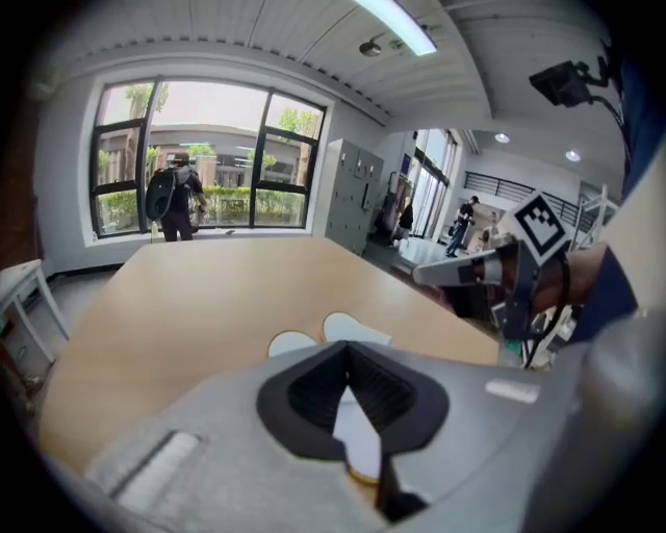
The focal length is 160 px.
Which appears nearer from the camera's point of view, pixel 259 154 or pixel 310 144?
pixel 259 154

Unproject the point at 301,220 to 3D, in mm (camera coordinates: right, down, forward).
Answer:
(-632, -742, 2529)

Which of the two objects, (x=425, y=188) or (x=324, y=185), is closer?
(x=324, y=185)

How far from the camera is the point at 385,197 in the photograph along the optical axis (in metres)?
2.864

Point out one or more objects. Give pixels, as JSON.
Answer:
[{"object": "window", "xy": [224, 161]}, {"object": "backpack", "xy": [167, 200]}]

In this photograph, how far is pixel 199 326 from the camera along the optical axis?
0.734ft

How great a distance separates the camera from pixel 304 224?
2.527m

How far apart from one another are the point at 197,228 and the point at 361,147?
104.07 inches

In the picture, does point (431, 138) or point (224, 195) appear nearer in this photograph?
point (224, 195)

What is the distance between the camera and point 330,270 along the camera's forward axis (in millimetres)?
555

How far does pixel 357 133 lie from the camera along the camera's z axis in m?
2.069

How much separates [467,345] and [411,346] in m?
0.179

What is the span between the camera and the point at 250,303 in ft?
1.047

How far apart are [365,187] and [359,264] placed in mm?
1896

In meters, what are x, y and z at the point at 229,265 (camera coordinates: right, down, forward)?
(-0.344, 0.005, 0.435)

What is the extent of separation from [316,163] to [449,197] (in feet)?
15.519

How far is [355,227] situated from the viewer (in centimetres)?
236.0

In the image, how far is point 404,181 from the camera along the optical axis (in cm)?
270.0
